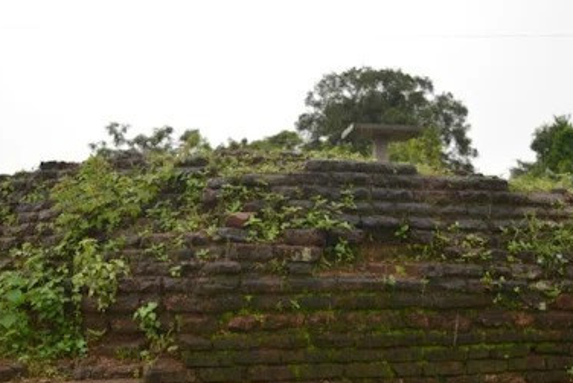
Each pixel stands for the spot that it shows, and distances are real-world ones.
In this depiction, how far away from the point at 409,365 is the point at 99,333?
197cm

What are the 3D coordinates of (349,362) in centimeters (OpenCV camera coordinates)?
(38, 103, 442)

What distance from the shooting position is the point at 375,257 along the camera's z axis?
4.90m

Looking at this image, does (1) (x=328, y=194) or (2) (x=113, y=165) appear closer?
(1) (x=328, y=194)

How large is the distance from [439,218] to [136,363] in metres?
2.25

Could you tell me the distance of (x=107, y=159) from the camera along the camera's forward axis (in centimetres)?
652

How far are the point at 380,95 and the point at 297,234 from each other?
32.5 m

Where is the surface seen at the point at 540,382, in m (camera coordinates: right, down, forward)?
(1.64, 1.23, 4.61)

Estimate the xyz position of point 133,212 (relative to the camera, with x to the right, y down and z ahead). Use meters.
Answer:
(-1.11, 0.16, 5.45)

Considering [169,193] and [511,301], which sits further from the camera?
[169,193]

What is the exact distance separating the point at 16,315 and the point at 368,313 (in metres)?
2.28

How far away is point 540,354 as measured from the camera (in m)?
4.65

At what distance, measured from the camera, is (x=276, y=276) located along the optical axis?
4543 mm

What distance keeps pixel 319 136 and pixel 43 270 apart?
3235cm

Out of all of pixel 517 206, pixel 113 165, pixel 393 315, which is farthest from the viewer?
pixel 113 165

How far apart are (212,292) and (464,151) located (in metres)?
33.8

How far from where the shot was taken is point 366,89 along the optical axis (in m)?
36.8

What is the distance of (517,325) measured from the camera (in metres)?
4.66

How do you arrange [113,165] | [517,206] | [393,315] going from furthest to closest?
[113,165] → [517,206] → [393,315]

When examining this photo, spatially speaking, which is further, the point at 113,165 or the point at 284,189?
the point at 113,165

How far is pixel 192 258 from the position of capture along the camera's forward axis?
4.69m

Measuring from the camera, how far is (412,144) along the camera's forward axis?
20127 millimetres

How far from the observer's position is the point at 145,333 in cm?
466
